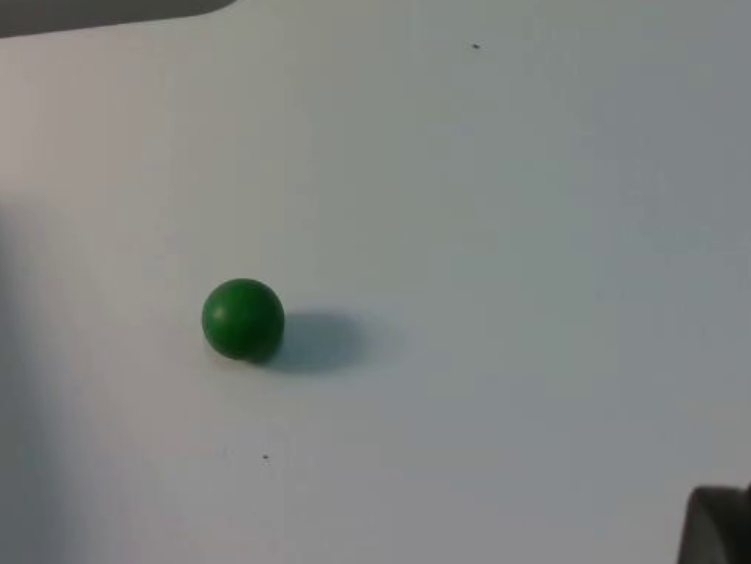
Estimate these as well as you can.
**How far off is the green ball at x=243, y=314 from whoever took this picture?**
The green ball at x=243, y=314 sits about 45.3 centimetres away.

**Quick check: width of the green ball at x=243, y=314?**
4.1 centimetres

